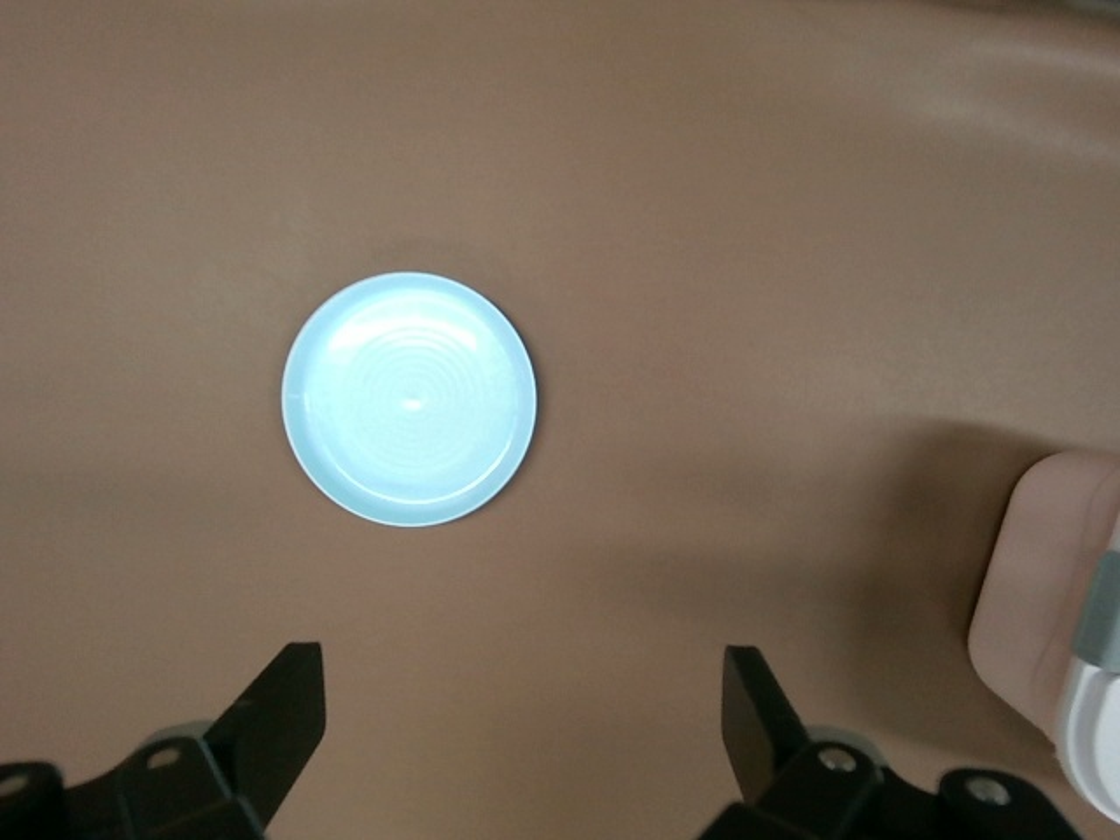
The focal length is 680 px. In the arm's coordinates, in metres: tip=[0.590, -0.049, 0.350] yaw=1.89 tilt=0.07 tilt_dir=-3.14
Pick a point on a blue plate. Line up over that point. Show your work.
Blue plate: pixel (410, 399)
Spot straight below the gripper: (543, 498)
Error right in the picture ≈ -0.098 m
Error up in the picture ≈ 0.077 m
Picture right, in the arm's axes = (cos(yaw), sin(yaw)) = (cos(1.89), sin(1.89)) = (-0.314, 0.949)
Picture up, in the arm's axes = (-sin(yaw), cos(yaw)) = (-0.949, -0.314)
Move = error right * picture right + error up * picture up = -0.098 * (-0.314, 0.949) + 0.077 * (-0.949, -0.314) = (-0.042, -0.117) m
New position = tip + move = (0.590, -0.049) + (-0.042, -0.117) = (0.548, -0.166) m
Length of the move = sqrt((-0.042)^2 + (-0.117)^2) = 0.124 m
Lined up before moving (within 0.02 m)? 0.124 >= 0.02, so no
